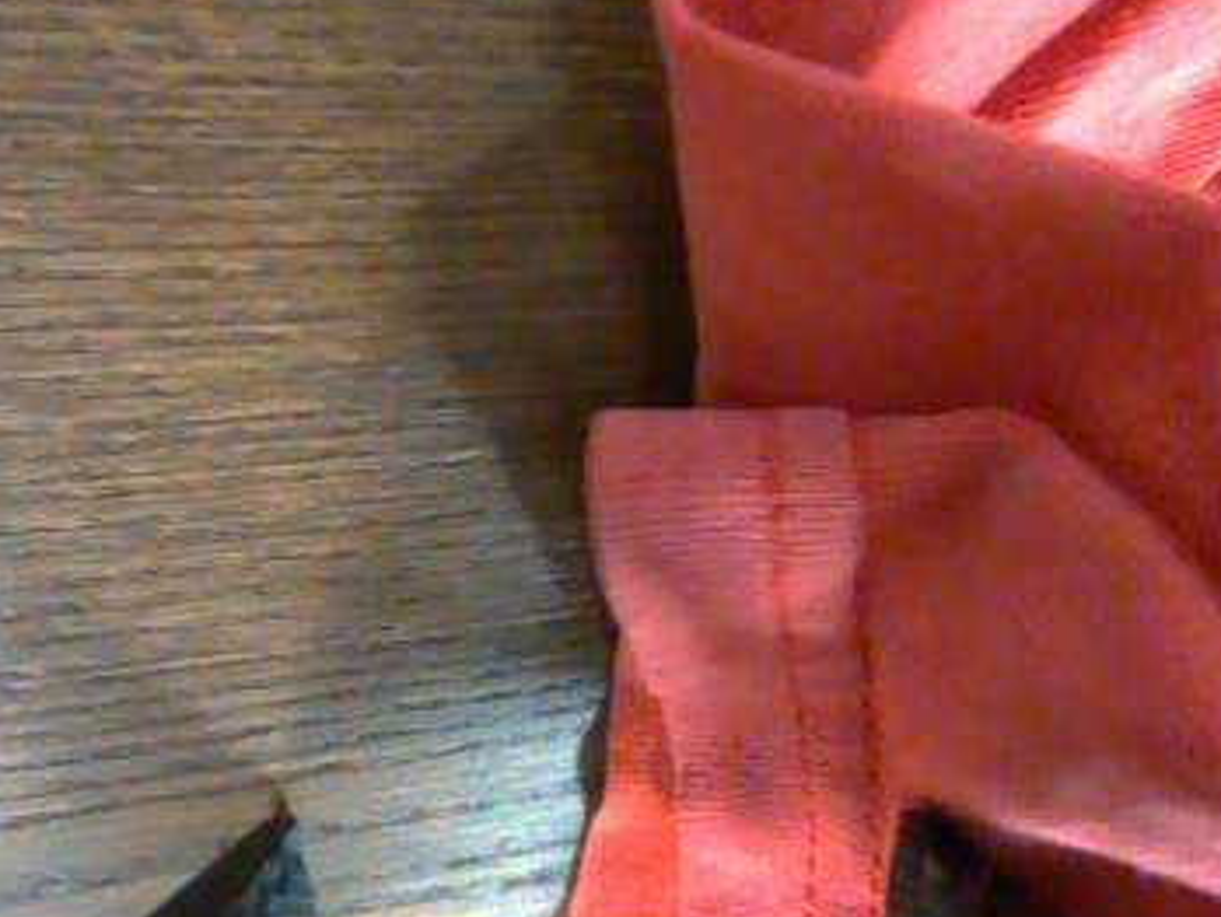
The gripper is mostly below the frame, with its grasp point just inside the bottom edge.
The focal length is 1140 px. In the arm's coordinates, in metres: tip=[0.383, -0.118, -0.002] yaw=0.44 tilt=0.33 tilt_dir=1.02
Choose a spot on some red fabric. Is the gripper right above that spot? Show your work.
Red fabric: at (1177, 558)
Where the gripper would land: (568, 814)
Error right in the picture ≈ 0.040 m
Error up in the picture ≈ 0.030 m
Picture right, in the arm's axes = (cos(yaw), sin(yaw)) = (cos(0.44), sin(0.44)) = (0.905, 0.426)
Picture up, in the arm's axes = (-sin(yaw), cos(yaw)) = (-0.426, 0.905)
Move = error right * picture right + error up * picture up = 0.040 * (0.905, 0.426) + 0.030 * (-0.426, 0.905) = (0.023, 0.044) m
Target = tip + move = (0.383, -0.118) + (0.023, 0.044) = (0.406, -0.074) m
Distance to move = sqrt(0.023^2 + 0.044^2) = 0.050 m
Lined up (within 0.02 m)? 0.050 >= 0.02, so no
